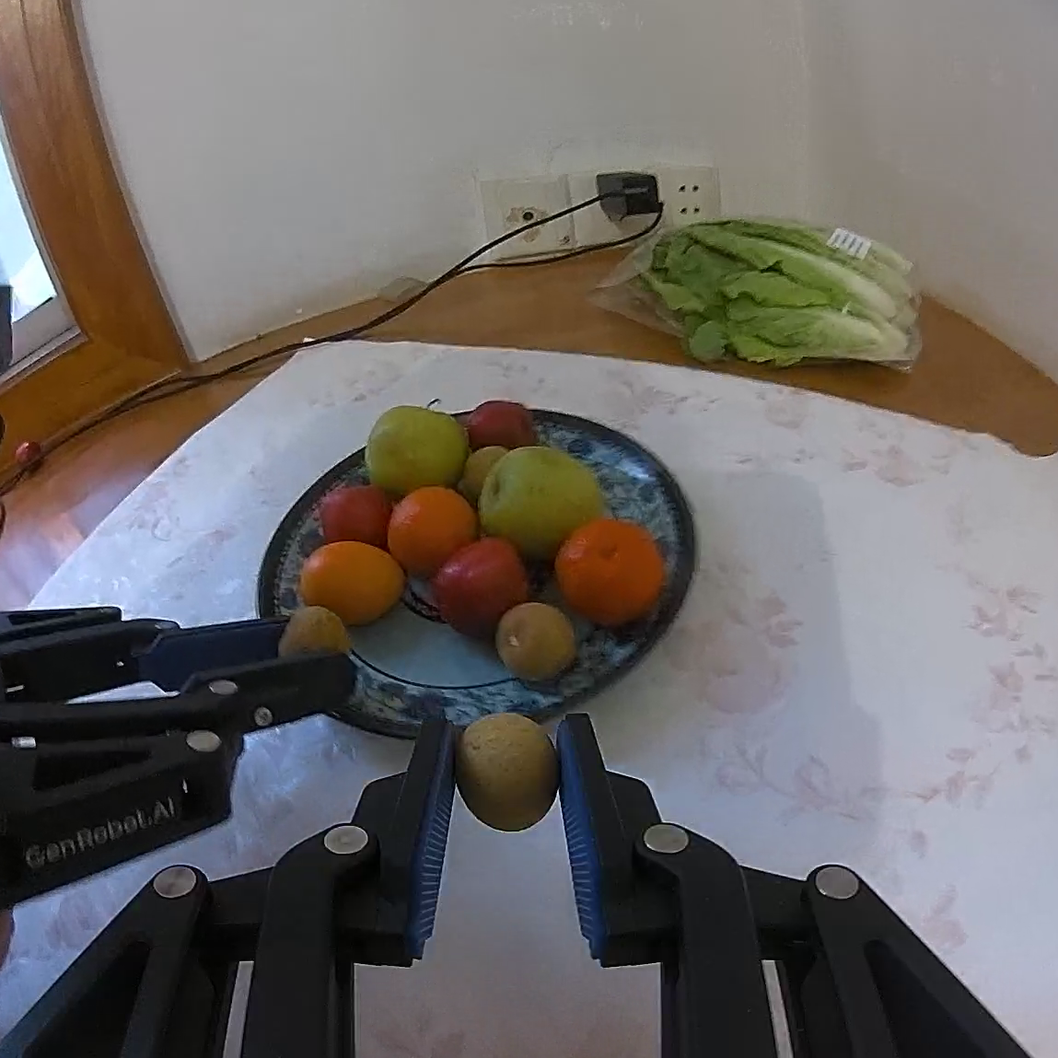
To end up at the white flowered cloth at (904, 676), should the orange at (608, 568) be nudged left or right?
right
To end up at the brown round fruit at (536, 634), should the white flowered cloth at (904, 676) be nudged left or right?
left
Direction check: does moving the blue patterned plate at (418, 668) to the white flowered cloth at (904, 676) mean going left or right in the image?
right
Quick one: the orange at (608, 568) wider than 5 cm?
no
